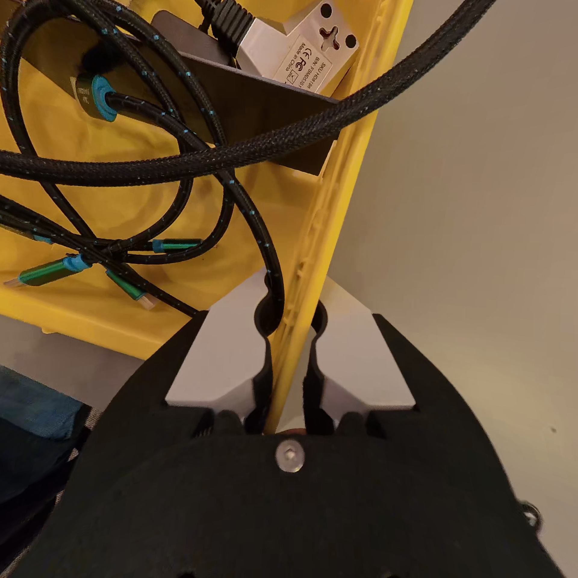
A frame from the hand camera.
Prompt: does the camera sit more than 0.04 metres from point [463, 414]
(yes/no)
Response: yes

Prompt: point [501, 101] vs point [343, 200], which is further away
Answer in a sentence.
Response: Measured from the camera, the farther of point [501, 101] and point [343, 200] is point [501, 101].

Prompt: Tell me the distance between the camera and point [192, 204]. (in m) Tell me briefly.
Response: Along the camera's viewing axis, point [192, 204] is 0.178 metres out.

Prompt: Give me the direct distance from point [14, 542] to point [501, 101]. (in m) Tell me briefly.
Response: The distance of point [14, 542] from point [501, 101] is about 0.826 metres.

Prompt: i need the depth for point [273, 263]
(in m) Answer in a sentence.
Response: Seen from the camera, point [273, 263] lies at a depth of 0.107 metres.

Prompt: Could you check which is nearer to the camera, point [14, 542] or point [418, 186]? Answer in a sentence.
Response: In the comparison between point [14, 542] and point [418, 186], the closer to the camera is point [418, 186].

Prompt: How far is point [343, 200] located from point [273, 263]? (in m) Answer in a sentence.
Response: In the real scene, point [343, 200] and point [273, 263] are separated by 0.039 metres, point to point.

